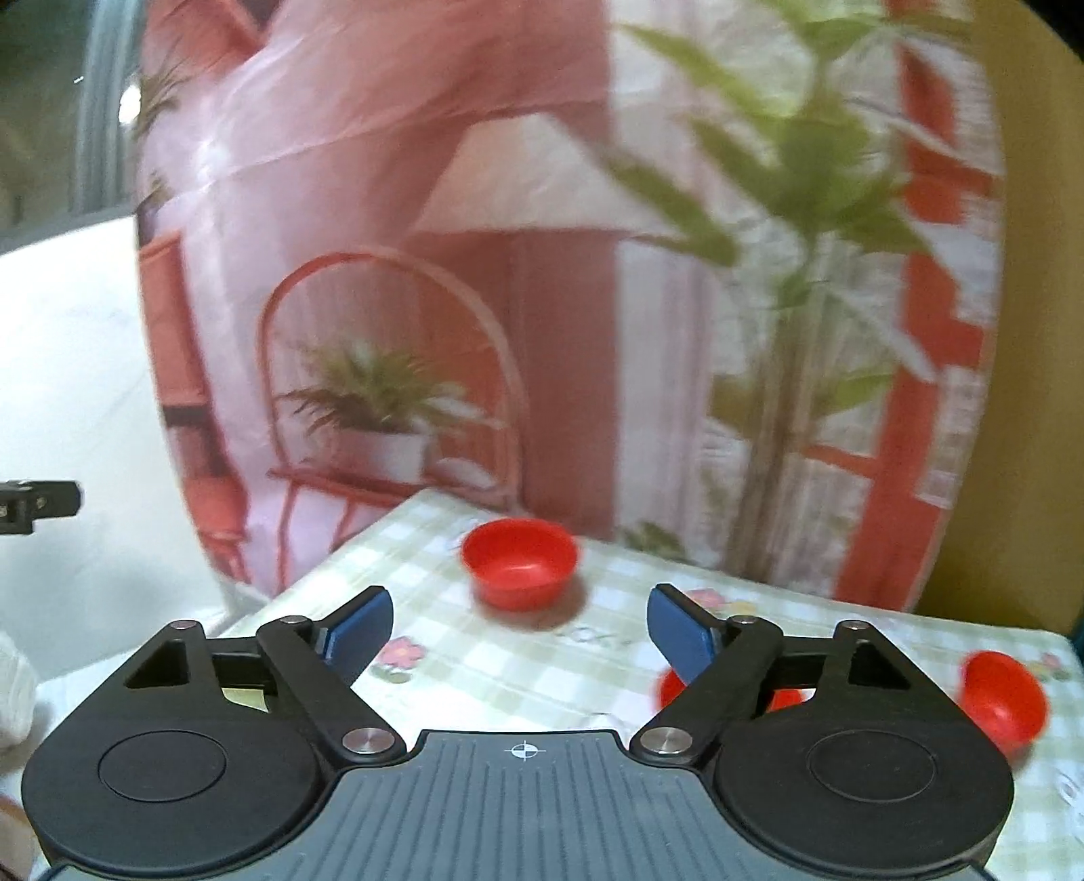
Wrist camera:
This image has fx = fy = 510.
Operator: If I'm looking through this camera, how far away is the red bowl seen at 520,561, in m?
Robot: Maybe 0.516 m.
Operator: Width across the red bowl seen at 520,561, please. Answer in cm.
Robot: I'd estimate 10.9 cm.
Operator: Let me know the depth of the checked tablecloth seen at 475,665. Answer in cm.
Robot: Depth: 40.4 cm.
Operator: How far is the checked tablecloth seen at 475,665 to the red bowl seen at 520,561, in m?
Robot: Just about 0.137 m.
